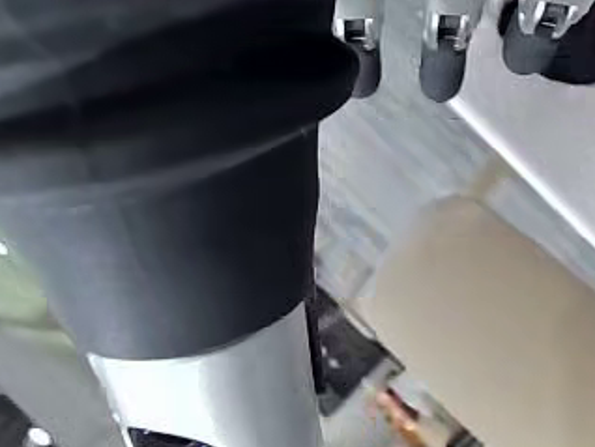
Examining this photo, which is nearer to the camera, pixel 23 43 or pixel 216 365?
pixel 23 43

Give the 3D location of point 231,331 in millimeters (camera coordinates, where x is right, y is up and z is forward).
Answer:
(-8, -13, 67)

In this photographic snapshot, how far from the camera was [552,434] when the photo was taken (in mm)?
569

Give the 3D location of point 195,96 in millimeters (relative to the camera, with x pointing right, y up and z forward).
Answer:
(-9, 11, 51)

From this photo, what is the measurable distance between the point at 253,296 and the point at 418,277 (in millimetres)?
564

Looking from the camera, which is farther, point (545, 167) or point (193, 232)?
point (545, 167)

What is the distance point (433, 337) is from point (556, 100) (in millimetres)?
280

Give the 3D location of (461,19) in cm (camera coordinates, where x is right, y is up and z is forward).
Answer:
(5.0, 6.3, 16.9)

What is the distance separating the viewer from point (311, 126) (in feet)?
0.213

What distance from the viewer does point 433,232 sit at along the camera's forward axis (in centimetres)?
60.7

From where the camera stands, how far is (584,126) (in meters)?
0.488

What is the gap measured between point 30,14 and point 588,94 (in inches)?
20.91

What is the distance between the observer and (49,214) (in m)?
0.057

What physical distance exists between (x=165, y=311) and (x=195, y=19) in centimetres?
3.1

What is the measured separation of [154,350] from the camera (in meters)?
0.067

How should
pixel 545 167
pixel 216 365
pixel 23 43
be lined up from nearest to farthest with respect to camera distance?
pixel 23 43
pixel 216 365
pixel 545 167

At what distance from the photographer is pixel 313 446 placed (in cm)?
8.5

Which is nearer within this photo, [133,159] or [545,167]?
[133,159]

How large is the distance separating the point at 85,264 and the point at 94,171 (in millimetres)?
13

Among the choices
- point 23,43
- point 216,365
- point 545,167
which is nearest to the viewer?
point 23,43

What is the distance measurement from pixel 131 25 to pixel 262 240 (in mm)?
26

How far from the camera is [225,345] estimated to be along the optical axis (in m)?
0.068

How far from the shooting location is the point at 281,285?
6.8 cm
